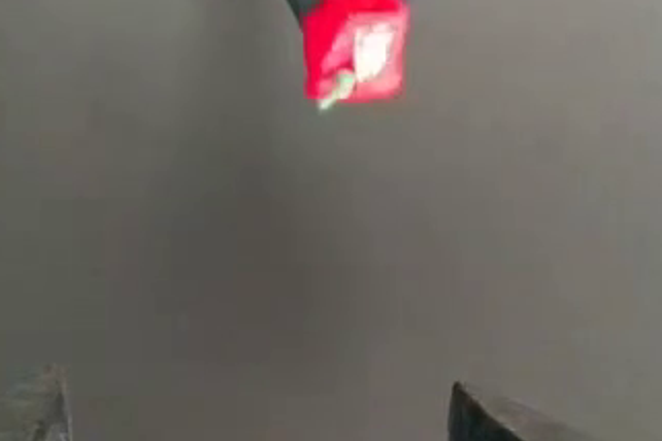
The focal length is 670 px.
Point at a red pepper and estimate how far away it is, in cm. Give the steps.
Position in the image: (353, 27)
Opposite edges: (304, 46), (403, 46)
Size in pixels = 403 - 304 = 99 px
Real size ~ 3.1 cm
Depth = focal length * real size / size in pixels = 670 * 3.1 / 99 = 21.0 cm
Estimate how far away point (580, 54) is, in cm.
32.4
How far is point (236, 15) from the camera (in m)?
0.355
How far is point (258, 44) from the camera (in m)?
0.342
